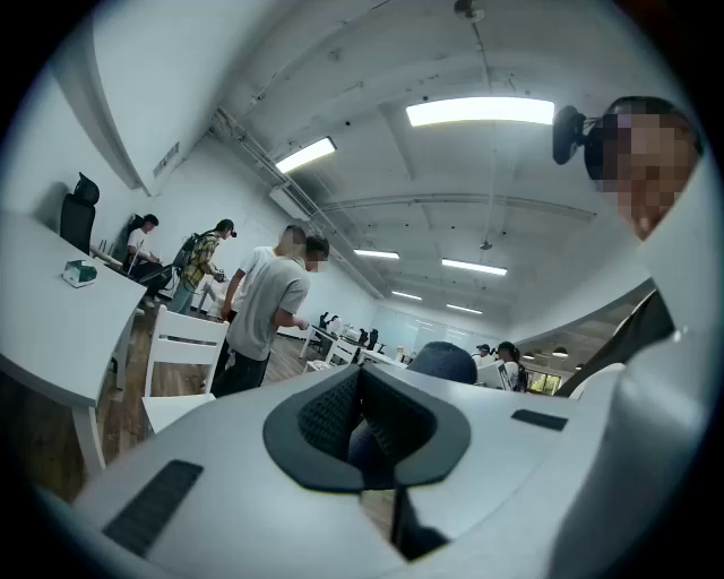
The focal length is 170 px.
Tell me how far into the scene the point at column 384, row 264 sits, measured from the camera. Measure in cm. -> Somewhere near 605 centimetres.
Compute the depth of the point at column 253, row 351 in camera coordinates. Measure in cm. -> The point at column 253, row 351 sits about 85 centimetres away.
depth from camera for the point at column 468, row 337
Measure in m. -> The camera is 5.13 metres from the point at column 468, row 337.
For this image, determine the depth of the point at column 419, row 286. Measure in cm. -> About 620 centimetres from the camera.
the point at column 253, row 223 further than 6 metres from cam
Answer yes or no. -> no
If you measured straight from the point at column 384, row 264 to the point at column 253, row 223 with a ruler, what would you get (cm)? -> I get 427 centimetres.
